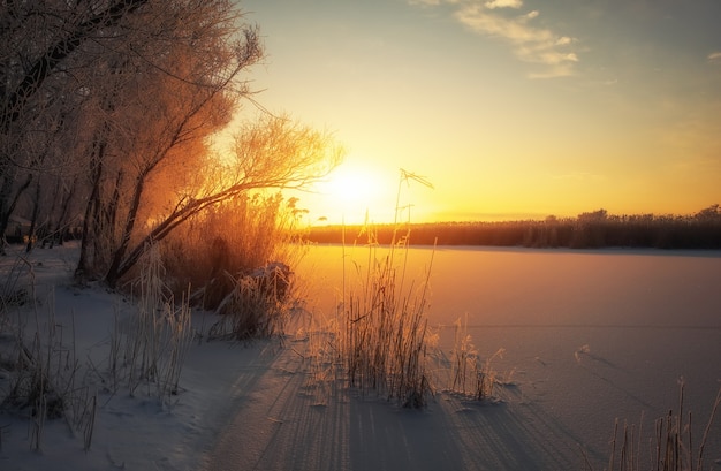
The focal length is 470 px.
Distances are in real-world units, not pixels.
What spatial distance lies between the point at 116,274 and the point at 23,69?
381 cm

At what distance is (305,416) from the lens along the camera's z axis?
104 inches

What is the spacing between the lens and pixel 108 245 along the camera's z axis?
694cm

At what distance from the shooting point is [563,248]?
15.8 m

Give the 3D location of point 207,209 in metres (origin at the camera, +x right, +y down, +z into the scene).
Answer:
(-2.30, -0.40, 7.03)

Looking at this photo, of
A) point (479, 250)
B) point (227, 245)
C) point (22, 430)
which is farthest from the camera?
point (479, 250)

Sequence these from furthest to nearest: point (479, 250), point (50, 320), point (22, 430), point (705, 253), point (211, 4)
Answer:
point (479, 250) > point (705, 253) > point (211, 4) > point (50, 320) > point (22, 430)

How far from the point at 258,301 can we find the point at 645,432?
10.8 ft

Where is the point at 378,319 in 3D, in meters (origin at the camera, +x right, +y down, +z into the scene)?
(0.13, 0.59, 3.29)

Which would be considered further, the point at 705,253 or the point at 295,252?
the point at 705,253

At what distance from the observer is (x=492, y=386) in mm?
2994

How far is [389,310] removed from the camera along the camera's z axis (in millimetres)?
3217

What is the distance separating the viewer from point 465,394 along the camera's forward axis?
2.99 metres

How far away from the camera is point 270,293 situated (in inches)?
220

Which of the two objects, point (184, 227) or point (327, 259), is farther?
point (327, 259)

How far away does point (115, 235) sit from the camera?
23.2 feet

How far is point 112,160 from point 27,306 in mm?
2572

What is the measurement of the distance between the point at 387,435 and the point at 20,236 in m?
18.7

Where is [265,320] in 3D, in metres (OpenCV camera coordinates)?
(-0.91, 0.82, 4.48)

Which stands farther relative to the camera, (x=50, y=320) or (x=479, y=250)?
(x=479, y=250)

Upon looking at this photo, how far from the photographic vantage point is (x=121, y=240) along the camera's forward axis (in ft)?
21.7

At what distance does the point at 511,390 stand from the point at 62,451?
249cm

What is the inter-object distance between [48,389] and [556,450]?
242cm
